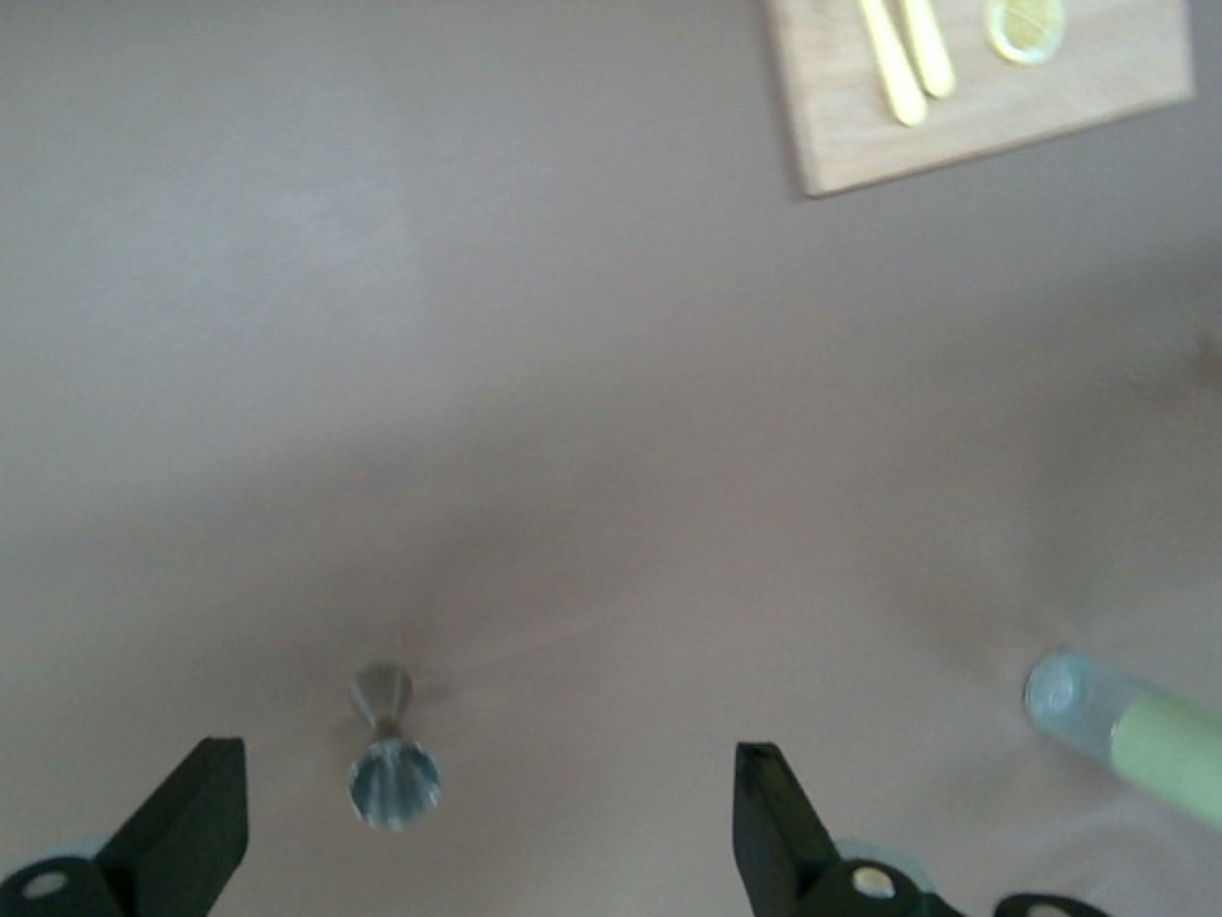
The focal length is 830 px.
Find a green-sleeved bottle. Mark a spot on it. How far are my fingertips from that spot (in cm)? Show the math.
Where the fingertips would meet: at (495, 753), depth: about 16.4 cm
Green-sleeved bottle: at (1137, 728), depth: about 59.7 cm
Ahead = object depth - fingertip depth = 59.7 - 16.4 = 43.3 cm
Right of the fingertips: about 44.1 cm
Down from the fingertips: about 14.7 cm
Straight-line distance = sqrt(ahead^2 + right^2 + down^2) = sqrt(43.3^2 + 44.1^2 + 14.7^2) = 63.5 cm
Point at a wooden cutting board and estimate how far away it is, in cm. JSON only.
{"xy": [1052, 114], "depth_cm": 59.1}
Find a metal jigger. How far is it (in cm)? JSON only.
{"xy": [393, 755], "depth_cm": 44.4}
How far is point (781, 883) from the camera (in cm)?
11.8
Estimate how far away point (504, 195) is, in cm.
51.7
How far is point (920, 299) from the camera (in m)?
0.60
